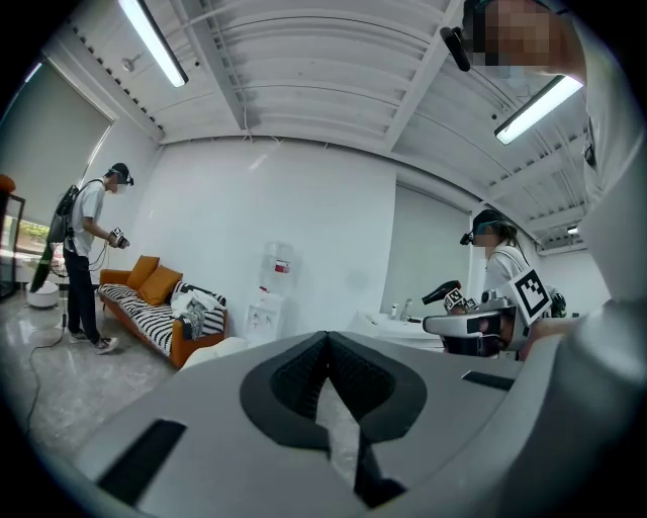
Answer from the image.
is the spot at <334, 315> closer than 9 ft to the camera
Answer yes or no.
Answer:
yes
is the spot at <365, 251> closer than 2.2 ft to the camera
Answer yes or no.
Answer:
no
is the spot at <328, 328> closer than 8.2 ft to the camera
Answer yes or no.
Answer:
yes
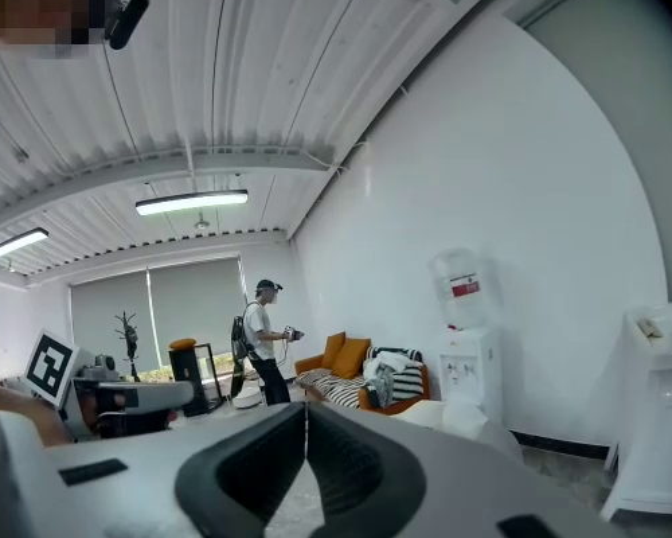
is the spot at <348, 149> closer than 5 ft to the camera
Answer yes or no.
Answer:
no
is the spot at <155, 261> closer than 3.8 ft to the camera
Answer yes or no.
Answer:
no
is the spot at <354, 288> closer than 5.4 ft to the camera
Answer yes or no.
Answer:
no
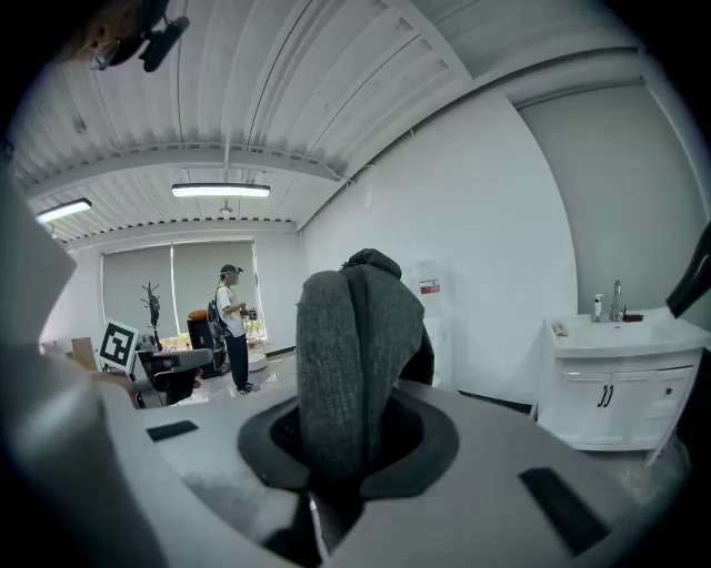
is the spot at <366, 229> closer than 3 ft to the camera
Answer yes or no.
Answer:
no
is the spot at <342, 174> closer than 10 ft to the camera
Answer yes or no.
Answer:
yes
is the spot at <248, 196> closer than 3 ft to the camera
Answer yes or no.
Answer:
no
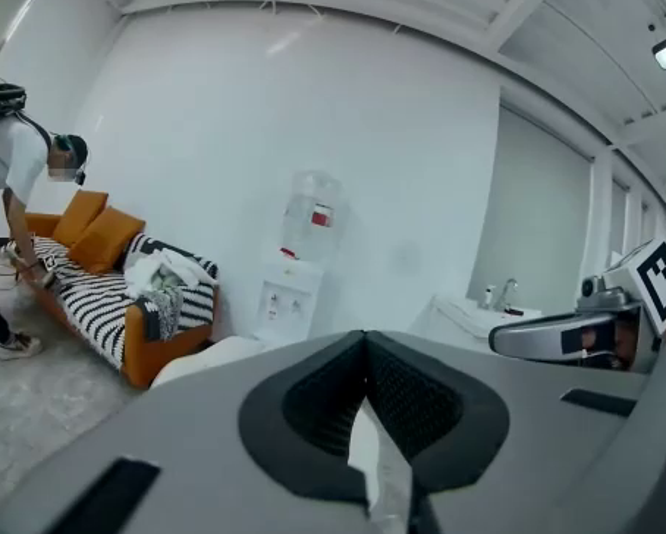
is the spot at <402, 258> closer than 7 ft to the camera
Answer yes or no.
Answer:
yes
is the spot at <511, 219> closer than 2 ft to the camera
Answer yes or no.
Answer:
no
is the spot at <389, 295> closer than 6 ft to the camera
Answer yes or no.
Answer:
yes
